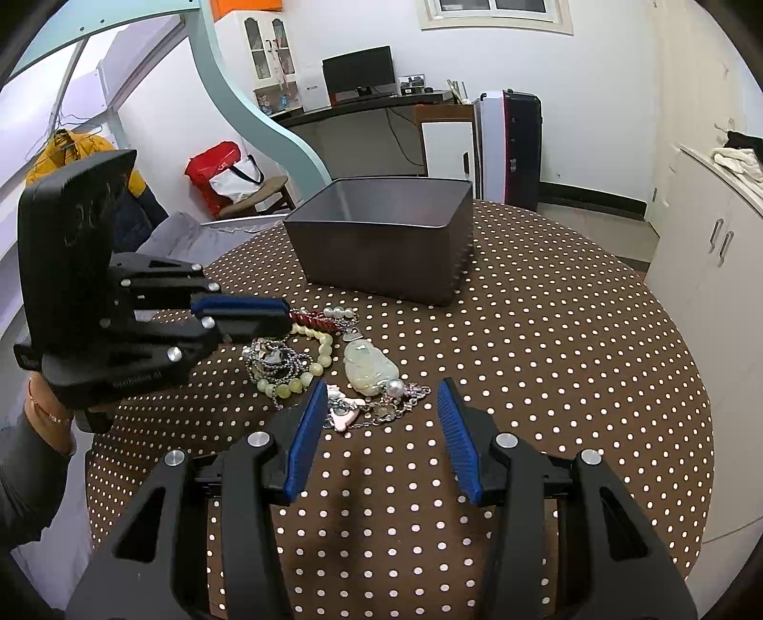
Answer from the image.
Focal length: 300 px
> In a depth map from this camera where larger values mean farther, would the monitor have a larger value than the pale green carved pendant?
Yes.
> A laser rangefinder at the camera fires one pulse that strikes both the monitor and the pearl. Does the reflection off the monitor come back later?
Yes.
